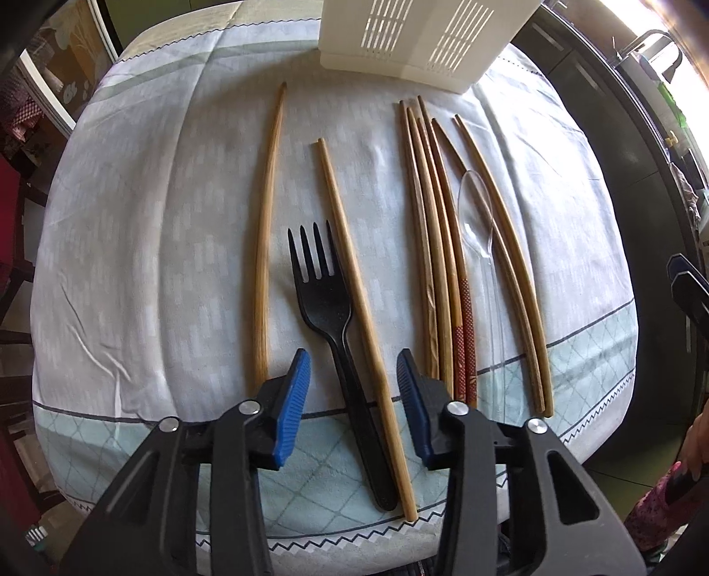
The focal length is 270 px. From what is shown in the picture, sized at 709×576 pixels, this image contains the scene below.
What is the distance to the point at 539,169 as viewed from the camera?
18.4 cm

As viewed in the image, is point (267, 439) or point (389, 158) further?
point (389, 158)

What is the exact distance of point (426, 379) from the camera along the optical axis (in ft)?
0.31

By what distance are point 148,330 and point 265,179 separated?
0.10 meters

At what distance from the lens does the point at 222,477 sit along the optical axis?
0.05 m

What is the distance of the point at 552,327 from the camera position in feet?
0.53

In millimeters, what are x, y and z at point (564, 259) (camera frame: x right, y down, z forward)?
(174, -25, 173)

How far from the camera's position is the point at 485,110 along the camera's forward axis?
183 mm

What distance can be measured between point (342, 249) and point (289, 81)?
0.460 feet

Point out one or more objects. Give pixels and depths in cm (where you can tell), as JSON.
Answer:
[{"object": "black fork", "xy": [326, 306], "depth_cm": 13.4}, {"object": "clear plastic spoon", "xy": [477, 213]}, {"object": "single chopstick", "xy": [359, 301], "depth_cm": 13.5}, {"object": "lone chopstick", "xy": [266, 248], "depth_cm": 13.2}]

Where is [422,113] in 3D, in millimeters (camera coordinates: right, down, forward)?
(52, -131, 166)

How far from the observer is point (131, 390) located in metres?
0.11

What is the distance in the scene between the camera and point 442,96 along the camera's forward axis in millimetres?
176

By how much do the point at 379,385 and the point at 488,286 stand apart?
0.295 ft

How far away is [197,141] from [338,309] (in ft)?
0.46

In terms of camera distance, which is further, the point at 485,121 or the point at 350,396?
the point at 485,121

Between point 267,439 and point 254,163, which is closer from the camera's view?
point 267,439

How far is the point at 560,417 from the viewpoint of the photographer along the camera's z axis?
0.502ft
